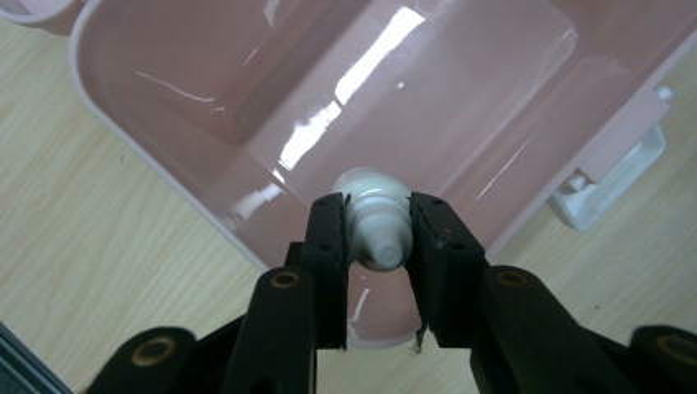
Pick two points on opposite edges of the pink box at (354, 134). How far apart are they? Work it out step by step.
Physical size ≈ 16.7 cm
Endpoints: (120, 134), (641, 134)
Apparent size = 641 − 120 = 521 px
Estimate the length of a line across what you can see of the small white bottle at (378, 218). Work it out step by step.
Physical size ≈ 1.7 cm
Endpoints: (351, 226), (408, 210)
Apparent size = √((408 − 351)² + (226 − 210)²) = 59 px
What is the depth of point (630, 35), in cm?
22.7
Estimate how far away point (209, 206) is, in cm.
12.2
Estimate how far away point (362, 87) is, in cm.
24.1
